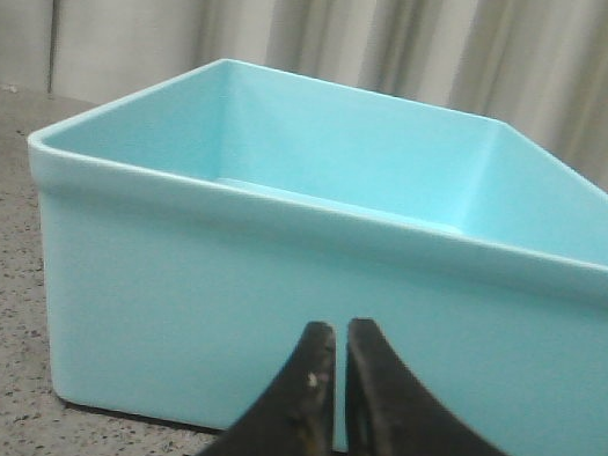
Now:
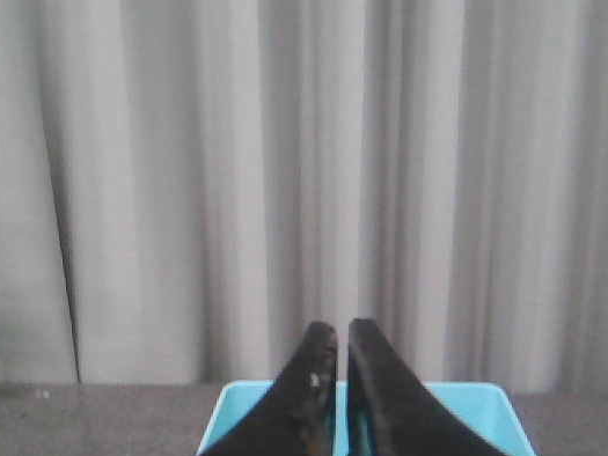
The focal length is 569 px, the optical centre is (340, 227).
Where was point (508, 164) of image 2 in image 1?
out of view
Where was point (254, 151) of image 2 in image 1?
out of view
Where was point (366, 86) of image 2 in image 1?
out of view
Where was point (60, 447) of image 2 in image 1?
[27, 122]
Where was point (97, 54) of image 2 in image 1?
out of view
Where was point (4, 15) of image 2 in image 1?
out of view
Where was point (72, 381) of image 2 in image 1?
[42, 88]
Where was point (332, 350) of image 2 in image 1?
on the gripper
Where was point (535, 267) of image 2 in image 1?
[545, 67]
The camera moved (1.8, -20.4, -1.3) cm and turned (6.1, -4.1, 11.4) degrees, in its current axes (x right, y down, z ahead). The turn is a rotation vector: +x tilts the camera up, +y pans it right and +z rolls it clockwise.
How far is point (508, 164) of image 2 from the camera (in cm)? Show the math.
Same point in image 1: out of view, so can't triangulate
Depth by eye: about 65.0 cm
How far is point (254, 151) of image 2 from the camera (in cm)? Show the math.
Same point in image 1: out of view, so can't triangulate
Depth by eye: about 61.6 cm
